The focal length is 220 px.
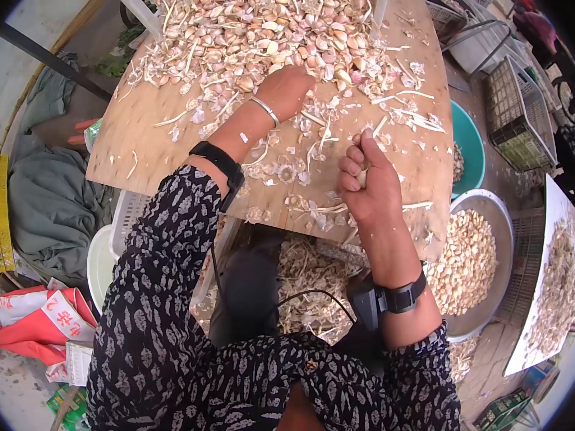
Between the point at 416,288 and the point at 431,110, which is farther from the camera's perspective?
the point at 431,110

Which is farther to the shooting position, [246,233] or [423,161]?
[246,233]

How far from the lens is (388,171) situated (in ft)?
0.78

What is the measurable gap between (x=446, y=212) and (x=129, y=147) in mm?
694

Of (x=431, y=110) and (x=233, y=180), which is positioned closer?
(x=233, y=180)

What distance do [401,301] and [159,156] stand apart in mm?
496

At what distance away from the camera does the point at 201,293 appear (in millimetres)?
499

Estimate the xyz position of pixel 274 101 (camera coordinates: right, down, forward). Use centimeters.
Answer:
(-1.7, -16.1, 28.1)

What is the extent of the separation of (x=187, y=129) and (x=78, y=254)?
0.90 metres

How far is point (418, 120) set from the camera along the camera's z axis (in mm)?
351

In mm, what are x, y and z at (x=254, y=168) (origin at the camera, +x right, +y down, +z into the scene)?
(-57, -80, 370)

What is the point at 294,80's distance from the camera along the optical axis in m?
0.29

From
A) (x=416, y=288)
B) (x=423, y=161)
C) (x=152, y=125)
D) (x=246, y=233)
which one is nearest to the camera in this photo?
(x=416, y=288)

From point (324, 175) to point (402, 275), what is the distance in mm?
204

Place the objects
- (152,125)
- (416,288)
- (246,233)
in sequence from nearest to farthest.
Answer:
(416,288)
(152,125)
(246,233)

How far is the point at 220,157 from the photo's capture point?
256mm

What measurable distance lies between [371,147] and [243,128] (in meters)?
0.16

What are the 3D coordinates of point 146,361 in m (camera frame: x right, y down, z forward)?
(-0.111, 0.116, 0.120)

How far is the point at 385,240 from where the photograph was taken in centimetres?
24.0

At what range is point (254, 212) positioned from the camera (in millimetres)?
364

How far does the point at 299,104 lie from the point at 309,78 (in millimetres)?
60

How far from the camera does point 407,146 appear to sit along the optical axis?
35.5 cm

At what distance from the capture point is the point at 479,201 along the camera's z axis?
27.37 inches
